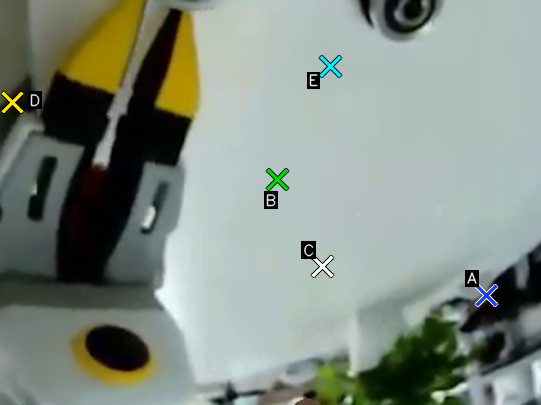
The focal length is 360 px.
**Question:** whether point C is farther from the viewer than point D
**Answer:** yes

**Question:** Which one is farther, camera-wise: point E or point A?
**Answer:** point A

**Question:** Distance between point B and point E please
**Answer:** approximately 9.9 cm

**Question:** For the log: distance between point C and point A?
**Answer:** approximately 170.2 cm

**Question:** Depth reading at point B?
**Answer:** approximately 25.9 cm

